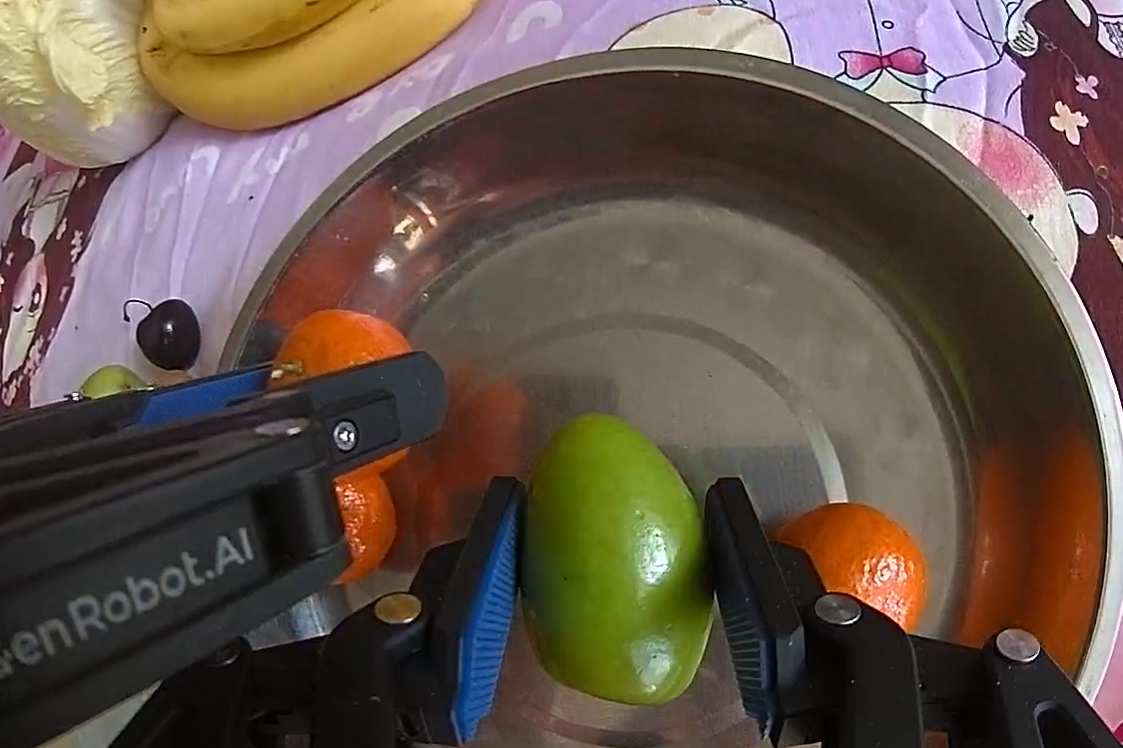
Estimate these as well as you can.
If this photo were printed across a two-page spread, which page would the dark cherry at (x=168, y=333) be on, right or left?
left

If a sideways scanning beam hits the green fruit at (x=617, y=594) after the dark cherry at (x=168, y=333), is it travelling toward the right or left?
right

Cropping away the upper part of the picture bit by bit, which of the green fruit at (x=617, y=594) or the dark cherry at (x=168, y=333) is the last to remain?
the green fruit

